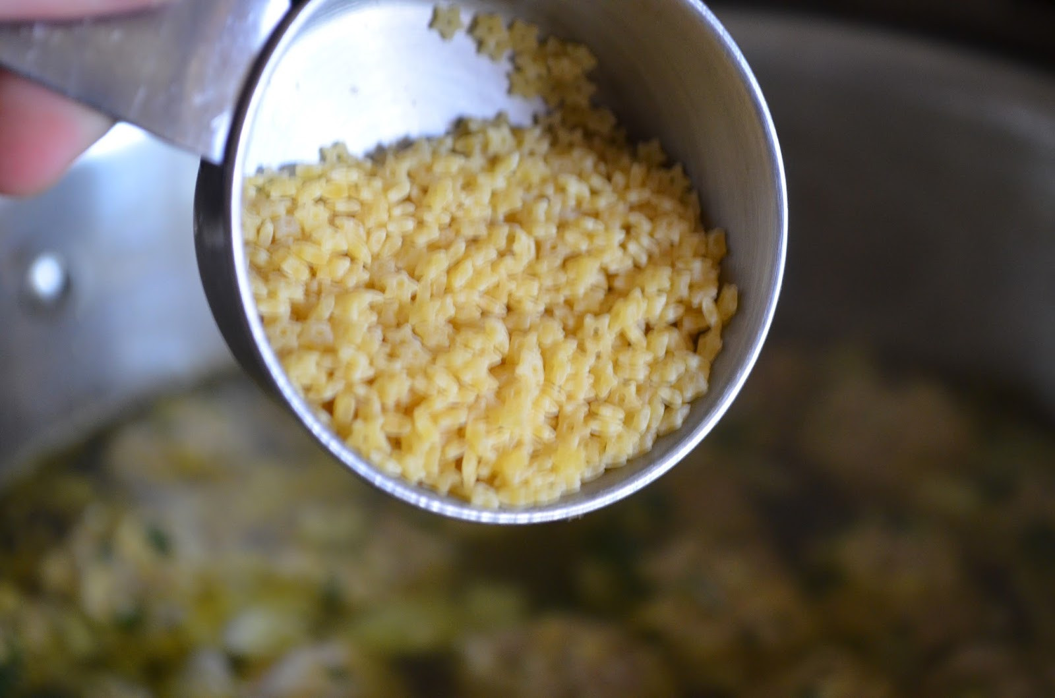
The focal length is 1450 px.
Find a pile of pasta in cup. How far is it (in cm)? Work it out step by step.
Location: (492, 289)
Edge pixels: (256, 289), (732, 289)
Apparent size = 732 - 256 = 476 px
True size ≈ 5.9 cm
Distance from the camera = focal length * true size / apparent size = 1450 * 5.9 / 476 = 18.0 cm
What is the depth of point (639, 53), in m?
0.189
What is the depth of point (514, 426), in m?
0.173
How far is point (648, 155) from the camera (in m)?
0.197
